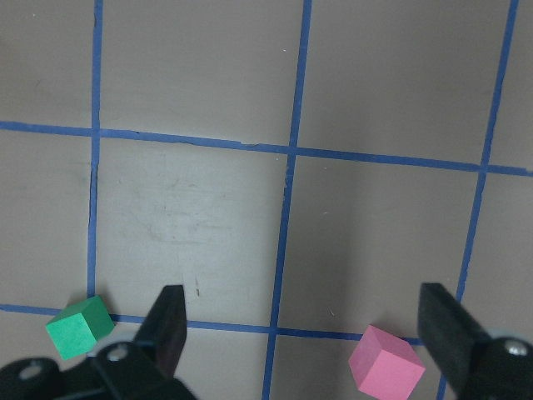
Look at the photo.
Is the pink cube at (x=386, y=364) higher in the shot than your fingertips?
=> No.
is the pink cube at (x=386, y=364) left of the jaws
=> No
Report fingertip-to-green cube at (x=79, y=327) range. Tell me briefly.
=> Around 39.2 cm to the green cube at (x=79, y=327).
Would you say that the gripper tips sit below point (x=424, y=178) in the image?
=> Yes.
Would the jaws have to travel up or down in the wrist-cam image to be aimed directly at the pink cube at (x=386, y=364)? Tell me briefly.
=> Go down to aim at the pink cube at (x=386, y=364).
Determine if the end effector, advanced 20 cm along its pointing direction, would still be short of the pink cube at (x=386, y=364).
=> Yes
